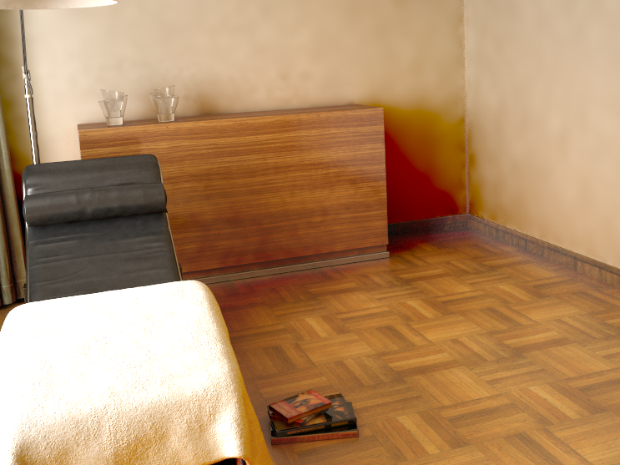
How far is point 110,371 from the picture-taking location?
6.62 ft

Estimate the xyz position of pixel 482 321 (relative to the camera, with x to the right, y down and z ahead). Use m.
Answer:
(0.78, 0.40, 3.32)

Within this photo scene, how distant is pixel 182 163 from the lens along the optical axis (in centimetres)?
392

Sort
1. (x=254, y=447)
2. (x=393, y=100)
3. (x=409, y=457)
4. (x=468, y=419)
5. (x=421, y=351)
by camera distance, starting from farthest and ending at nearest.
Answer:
(x=393, y=100)
(x=421, y=351)
(x=468, y=419)
(x=409, y=457)
(x=254, y=447)

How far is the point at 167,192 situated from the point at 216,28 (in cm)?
105

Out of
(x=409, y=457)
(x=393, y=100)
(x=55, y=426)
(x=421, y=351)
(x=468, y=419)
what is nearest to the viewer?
(x=55, y=426)

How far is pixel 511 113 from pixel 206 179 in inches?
73.1

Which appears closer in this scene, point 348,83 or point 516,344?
point 516,344

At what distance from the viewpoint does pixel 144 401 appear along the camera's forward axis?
6.42ft

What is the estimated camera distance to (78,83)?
4.09 m

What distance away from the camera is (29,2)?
2463 mm

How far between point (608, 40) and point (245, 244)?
2.16 meters

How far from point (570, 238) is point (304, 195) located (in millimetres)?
1482

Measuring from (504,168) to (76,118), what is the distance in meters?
2.55

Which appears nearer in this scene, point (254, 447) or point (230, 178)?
point (254, 447)

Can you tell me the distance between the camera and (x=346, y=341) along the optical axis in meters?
3.19

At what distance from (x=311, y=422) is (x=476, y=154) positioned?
284 centimetres

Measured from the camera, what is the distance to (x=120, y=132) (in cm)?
379

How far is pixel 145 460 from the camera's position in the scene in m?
1.93

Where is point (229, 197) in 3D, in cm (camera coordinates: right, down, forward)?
(-44, -19, 404)

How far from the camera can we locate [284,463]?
2298 mm

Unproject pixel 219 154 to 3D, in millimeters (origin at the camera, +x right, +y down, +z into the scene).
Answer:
(-485, -419, 3972)

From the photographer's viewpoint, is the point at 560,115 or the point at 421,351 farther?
the point at 560,115
